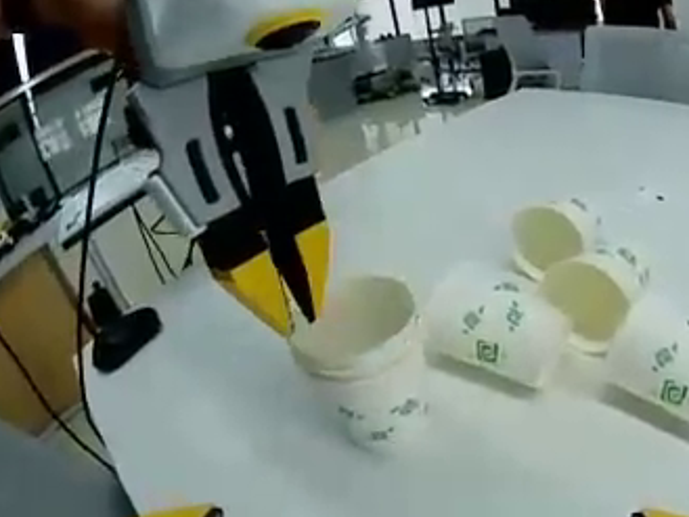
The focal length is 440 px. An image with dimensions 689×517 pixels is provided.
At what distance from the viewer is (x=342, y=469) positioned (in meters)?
0.253

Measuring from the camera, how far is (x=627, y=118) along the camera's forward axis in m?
0.711

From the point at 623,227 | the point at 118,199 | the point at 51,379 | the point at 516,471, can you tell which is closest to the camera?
the point at 516,471

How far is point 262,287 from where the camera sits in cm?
20.7

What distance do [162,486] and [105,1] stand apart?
309 millimetres

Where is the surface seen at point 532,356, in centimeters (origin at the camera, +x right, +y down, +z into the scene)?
(11.4, 6.0, 24.6)

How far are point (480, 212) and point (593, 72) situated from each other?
2.537 feet

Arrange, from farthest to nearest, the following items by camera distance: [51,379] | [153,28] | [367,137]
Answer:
[367,137] > [51,379] > [153,28]

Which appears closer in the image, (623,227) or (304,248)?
(304,248)

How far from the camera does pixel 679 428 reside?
0.629ft

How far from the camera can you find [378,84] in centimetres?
486.4

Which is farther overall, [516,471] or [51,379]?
[51,379]

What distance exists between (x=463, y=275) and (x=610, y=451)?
5.83 inches

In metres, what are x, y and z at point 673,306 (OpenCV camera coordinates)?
(0.188, 0.025, 0.201)

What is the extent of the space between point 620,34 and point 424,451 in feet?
3.646

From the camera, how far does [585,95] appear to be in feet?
3.011

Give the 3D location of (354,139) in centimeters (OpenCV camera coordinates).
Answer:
(6.8, -103.0, 370.8)

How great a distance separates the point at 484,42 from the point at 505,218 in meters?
4.331

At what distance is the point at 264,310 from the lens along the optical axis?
0.687 feet

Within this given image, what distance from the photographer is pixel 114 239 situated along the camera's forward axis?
2864 mm

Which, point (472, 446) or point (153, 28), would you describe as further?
point (472, 446)

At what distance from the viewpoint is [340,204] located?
2.078 feet

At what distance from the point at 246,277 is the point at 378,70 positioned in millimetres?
5278
